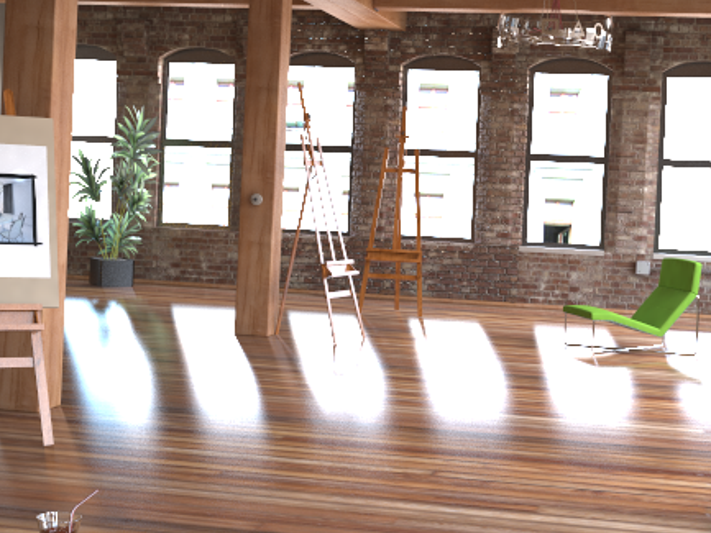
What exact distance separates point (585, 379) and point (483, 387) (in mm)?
1022

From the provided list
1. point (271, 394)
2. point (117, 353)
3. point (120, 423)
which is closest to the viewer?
point (120, 423)

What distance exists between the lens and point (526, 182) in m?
16.6

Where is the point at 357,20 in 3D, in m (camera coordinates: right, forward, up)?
(0.02, 15.72, 2.68)

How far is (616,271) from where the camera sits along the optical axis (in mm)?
16256

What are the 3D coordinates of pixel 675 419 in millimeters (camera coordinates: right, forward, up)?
(1902, 8662, -905)

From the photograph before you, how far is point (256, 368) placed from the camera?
10109 mm

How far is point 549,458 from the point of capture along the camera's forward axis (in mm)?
7204

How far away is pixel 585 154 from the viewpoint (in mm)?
16449

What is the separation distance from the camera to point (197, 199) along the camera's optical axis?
17473mm

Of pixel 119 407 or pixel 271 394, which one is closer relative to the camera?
pixel 119 407

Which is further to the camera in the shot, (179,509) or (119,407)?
(119,407)

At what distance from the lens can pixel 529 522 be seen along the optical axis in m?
5.80

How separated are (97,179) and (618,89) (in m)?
6.03

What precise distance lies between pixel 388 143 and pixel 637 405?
809cm

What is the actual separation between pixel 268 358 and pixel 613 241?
667 centimetres

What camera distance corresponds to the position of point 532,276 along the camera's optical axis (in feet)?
54.0

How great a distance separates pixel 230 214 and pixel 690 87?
5.55 metres

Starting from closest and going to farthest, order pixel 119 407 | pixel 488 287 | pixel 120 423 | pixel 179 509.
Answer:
pixel 179 509
pixel 120 423
pixel 119 407
pixel 488 287

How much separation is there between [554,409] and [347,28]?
28.9 feet

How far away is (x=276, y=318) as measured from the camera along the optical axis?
12380mm

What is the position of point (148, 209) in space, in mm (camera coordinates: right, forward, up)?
(-2484, 17483, 694)

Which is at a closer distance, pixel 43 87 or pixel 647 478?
pixel 647 478
